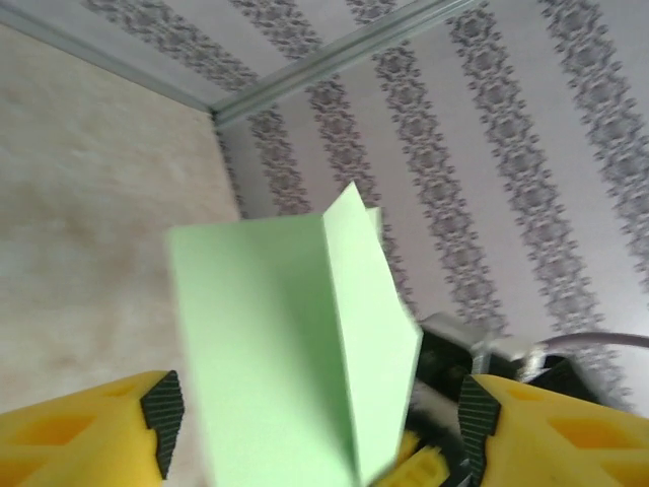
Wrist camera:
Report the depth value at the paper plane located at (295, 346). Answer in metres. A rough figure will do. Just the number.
0.14

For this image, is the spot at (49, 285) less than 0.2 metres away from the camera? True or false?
false

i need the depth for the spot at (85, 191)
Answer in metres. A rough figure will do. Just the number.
0.43

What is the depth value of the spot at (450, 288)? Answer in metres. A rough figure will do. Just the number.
0.69

